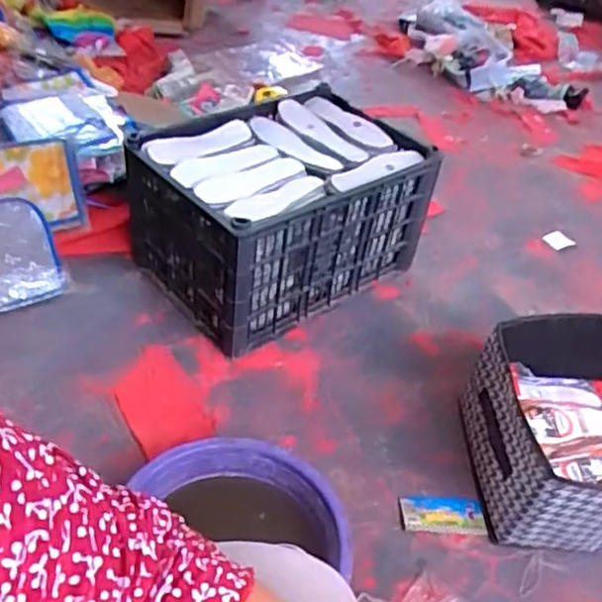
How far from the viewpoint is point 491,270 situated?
1.393 meters

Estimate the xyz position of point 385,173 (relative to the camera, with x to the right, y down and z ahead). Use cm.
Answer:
(15.6, -23.4, 117.8)

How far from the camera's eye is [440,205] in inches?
61.87

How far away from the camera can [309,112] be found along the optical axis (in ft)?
4.387

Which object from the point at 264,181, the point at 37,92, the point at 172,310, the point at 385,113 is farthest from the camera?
the point at 385,113

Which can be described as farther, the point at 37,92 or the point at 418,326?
the point at 37,92

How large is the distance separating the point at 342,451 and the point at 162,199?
0.534 m

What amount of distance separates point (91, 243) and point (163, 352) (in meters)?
0.387

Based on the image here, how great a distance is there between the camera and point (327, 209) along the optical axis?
1053 mm

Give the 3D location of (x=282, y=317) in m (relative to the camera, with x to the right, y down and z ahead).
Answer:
(-0.034, 0.031, 1.198)

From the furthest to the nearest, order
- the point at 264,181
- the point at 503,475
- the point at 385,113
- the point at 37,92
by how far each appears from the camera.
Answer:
the point at 385,113 → the point at 37,92 → the point at 264,181 → the point at 503,475

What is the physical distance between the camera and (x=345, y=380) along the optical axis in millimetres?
1142

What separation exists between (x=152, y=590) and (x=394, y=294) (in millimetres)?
1076

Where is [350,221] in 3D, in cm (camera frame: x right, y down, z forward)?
(8.6, -14.0, 112.5)

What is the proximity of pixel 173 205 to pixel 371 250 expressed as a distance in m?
0.392

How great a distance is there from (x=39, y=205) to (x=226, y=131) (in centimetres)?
45.9

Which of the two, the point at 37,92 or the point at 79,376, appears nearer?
the point at 79,376

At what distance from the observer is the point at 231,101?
74.25 inches

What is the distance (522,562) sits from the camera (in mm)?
891

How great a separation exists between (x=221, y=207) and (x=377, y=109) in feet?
4.165

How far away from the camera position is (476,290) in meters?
1.345

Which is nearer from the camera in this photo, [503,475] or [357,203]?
[503,475]

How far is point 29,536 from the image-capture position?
23.7 cm
